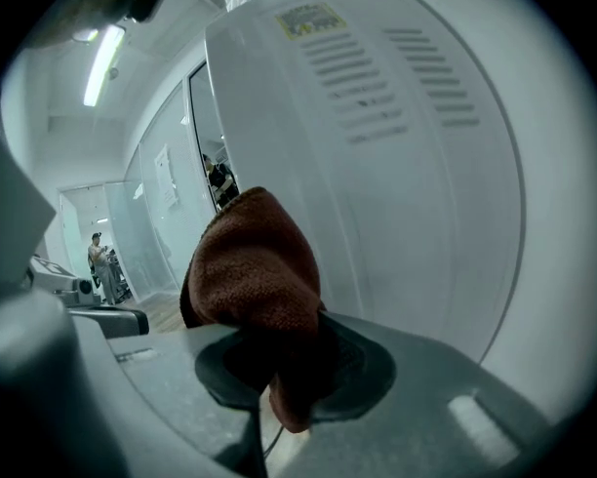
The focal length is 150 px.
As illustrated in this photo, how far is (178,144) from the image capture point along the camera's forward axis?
3.338 ft

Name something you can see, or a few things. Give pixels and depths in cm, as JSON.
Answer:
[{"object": "rust-brown cloth", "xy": [254, 279], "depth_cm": 7.0}]

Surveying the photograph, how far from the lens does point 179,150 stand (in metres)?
1.029

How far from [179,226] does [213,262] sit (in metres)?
1.664

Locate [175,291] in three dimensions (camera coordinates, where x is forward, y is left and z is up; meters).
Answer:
(1.649, 1.719, -0.734)

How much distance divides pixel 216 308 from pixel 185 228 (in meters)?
1.569

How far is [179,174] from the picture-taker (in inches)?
42.88

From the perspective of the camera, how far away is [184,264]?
138.6 centimetres

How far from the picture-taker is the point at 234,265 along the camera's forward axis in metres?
0.072

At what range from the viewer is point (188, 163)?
1.026 metres

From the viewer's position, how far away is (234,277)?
0.230ft

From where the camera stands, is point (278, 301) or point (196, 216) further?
point (196, 216)

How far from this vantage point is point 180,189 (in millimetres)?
1124

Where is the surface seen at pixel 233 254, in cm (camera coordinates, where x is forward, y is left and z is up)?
(7.6, 3.5, -0.8)

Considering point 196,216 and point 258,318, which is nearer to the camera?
point 258,318

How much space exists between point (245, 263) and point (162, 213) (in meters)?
1.978

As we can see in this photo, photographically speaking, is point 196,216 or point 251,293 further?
point 196,216

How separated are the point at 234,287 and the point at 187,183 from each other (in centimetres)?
147.9
